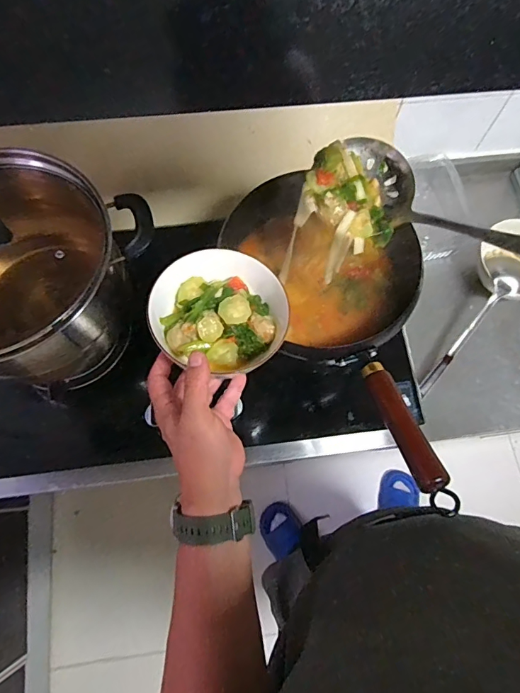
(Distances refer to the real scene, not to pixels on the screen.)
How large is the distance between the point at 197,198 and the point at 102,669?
1.54 meters

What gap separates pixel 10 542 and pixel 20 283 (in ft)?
3.10

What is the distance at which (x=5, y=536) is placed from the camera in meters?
1.23

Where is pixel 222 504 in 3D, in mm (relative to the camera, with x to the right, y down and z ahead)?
(-33, 138, 384)

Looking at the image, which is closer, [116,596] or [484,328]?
[484,328]

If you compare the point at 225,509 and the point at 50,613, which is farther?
the point at 50,613

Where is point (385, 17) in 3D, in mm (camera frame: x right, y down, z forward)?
(62, -164, 218)

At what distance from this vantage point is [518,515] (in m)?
1.53

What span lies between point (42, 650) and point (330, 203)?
1.50 metres

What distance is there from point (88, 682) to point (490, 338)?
1.56m

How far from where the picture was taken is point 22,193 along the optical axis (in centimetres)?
61.5

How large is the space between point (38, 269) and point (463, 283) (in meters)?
0.74

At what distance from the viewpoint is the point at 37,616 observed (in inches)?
50.73

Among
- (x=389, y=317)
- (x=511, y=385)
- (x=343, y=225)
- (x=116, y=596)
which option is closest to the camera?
(x=343, y=225)

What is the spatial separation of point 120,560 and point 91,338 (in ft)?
4.16

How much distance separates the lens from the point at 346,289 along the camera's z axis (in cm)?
63.5

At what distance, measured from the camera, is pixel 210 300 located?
1.499ft

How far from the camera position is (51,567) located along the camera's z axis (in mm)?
1365

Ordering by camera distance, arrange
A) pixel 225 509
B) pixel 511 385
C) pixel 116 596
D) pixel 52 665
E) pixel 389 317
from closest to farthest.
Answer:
1. pixel 225 509
2. pixel 389 317
3. pixel 511 385
4. pixel 52 665
5. pixel 116 596

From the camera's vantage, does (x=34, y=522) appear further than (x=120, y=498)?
No

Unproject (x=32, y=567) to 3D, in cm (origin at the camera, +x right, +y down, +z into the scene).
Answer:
(-67.6, 65.7, 129.8)

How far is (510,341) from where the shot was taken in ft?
2.60

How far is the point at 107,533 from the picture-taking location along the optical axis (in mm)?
1565
